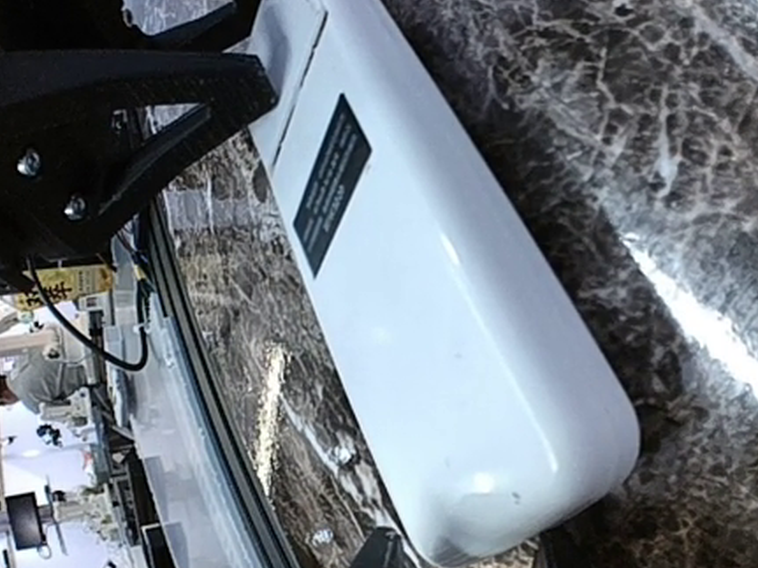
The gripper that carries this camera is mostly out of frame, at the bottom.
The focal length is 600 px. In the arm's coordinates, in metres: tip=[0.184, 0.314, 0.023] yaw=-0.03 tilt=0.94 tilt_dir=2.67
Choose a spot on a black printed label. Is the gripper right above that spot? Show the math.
Black printed label: pixel (342, 157)
Going straight down, the gripper lands at: (471, 553)
Error right in the image ~ -0.033 m
Error up in the image ~ 0.067 m
Image right, in the arm's axes = (cos(yaw), sin(yaw)) = (cos(-0.03), sin(-0.03)) = (1.000, -0.030)
Image up, in the arm's axes = (-sin(yaw), cos(yaw)) = (0.030, 1.000)
Move = error right * image right + error up * image up = -0.033 * (1.000, -0.030) + 0.067 * (0.030, 1.000) = (-0.031, 0.068) m
Goal = tip + move = (0.184, 0.314) + (-0.031, 0.068) = (0.153, 0.382) m
Length of the move = sqrt((-0.031)**2 + 0.068**2) = 0.075 m
Lined up (within 0.02 m)? 0.075 >= 0.02, so no
